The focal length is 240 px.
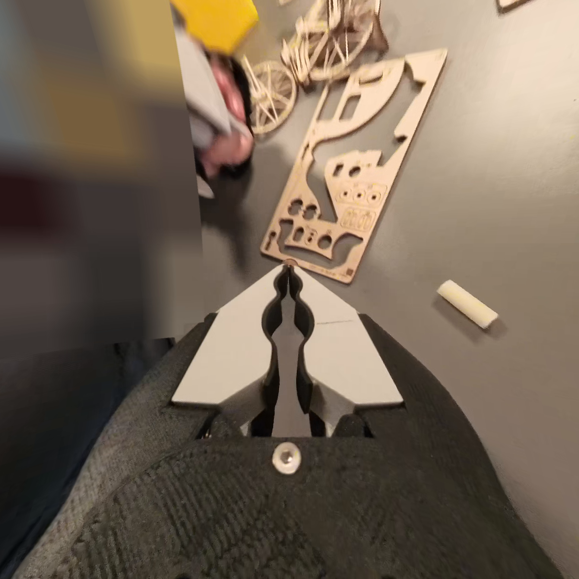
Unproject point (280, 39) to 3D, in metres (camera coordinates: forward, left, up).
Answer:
(0.260, 0.009, 0.268)

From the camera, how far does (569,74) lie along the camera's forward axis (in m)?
0.127

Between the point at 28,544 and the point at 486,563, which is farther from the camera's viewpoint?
the point at 28,544

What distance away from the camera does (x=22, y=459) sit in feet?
0.579

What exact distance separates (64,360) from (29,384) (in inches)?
1.13

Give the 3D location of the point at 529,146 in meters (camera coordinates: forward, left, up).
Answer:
(0.130, -0.128, 0.076)

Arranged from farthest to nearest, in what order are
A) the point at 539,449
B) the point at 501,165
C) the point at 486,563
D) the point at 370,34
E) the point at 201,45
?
the point at 201,45
the point at 370,34
the point at 501,165
the point at 539,449
the point at 486,563

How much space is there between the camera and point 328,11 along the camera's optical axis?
7.76 inches

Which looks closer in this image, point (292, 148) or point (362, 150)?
point (362, 150)

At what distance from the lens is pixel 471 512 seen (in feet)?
0.141

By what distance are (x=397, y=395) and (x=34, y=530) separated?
1.040 ft

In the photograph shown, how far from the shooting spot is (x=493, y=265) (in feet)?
0.423

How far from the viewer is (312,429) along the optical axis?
16.3cm

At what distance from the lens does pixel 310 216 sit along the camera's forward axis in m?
0.198

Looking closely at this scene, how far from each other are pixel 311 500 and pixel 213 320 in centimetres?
6.5

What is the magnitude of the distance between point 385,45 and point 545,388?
9.65 inches

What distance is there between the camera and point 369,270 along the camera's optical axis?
6.45 inches

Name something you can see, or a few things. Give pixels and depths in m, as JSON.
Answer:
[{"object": "small cream block", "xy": [466, 304], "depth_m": 0.125}, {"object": "grey worktop", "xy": [485, 156], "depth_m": 0.140}]
